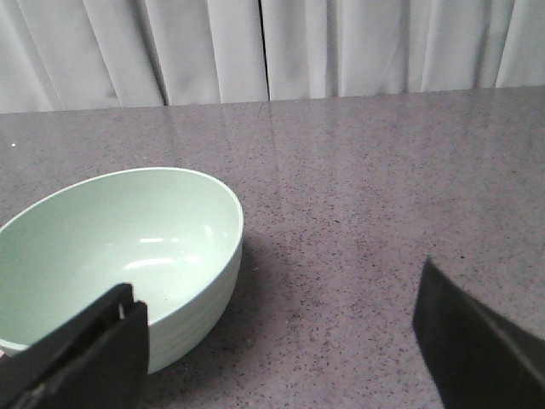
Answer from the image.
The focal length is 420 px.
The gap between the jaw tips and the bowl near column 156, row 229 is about thirty-two centimetres.
